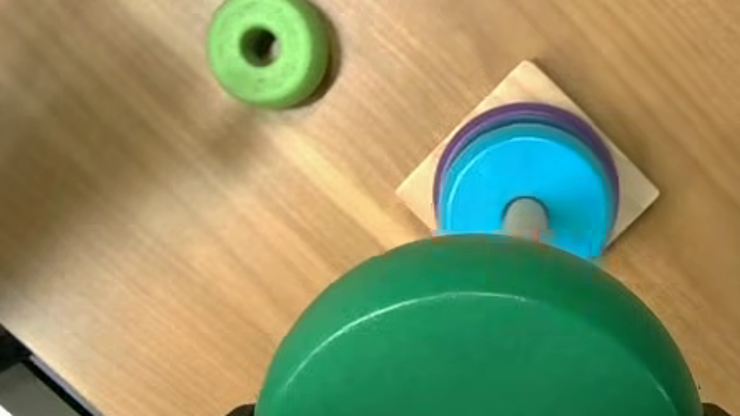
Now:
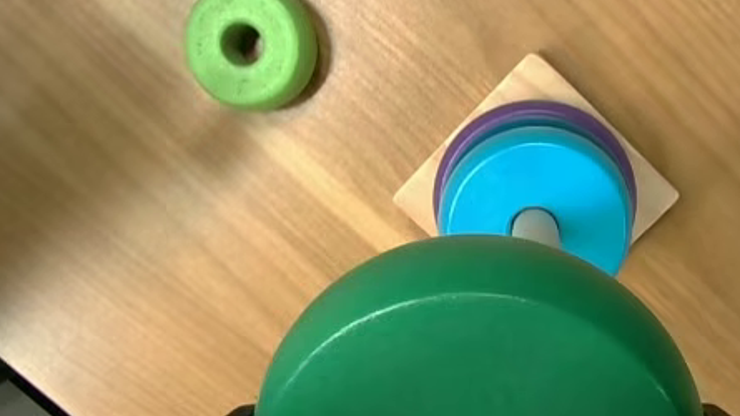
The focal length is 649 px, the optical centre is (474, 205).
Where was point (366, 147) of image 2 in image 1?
[371, 144]
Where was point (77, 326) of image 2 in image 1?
[93, 310]
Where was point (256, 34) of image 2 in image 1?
[273, 37]
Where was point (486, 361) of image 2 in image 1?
moved
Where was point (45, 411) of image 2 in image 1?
[56, 394]
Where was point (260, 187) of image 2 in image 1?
[271, 180]
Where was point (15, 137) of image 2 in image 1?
[42, 129]
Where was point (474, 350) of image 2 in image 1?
moved
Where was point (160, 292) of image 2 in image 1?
[173, 277]
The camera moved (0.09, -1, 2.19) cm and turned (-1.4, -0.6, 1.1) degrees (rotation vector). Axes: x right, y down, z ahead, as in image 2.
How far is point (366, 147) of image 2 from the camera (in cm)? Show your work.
Same point in image 1: (371, 144)
Lens distortion: small
Corrected for the turn = (371, 144) rotated by (1.4, 0.6, -1.1) degrees = (376, 130)
Parallax in y = 130 - 147 = -17 px
Pixels from centre = 130 - 205 = -75 px
Depth = (focal length * move down - pixels from centre * move ahead) / parallax = (649 * (-1) - (-75) * 2.19) / (-17) = (-649 - (-164.25)) / (-17) = -484.75 / (-17) = 28.5 cm
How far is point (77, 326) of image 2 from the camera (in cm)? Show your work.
Same point in image 1: (93, 310)
Lens distortion: small
Corrected for the turn = (93, 310) rotated by (1.4, 0.6, -1.1) degrees = (105, 300)
Parallax in x = 105 - 77 = 28 px
Pixels from centre = 105 - 474 = -369 px
Depth = (focal length * move right - pixels from centre * move ahead) / parallax = (649 * 0.09 - (-369) * 2.19) / 28 = (58.41 - (-808.11)) / 28 = 866.52 / 28 = 30.9 cm
